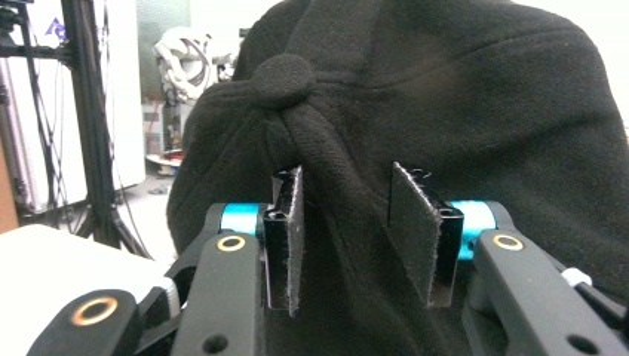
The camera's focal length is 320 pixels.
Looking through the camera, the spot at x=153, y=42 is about 2.89 metres away.
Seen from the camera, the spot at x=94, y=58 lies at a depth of 1.25 metres.
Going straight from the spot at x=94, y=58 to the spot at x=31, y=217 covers 1.17 metres.
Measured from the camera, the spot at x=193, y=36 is 2.79 metres away.
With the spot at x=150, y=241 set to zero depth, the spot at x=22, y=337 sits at -1.47 metres.
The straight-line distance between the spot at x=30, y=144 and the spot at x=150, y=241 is 0.79 metres.
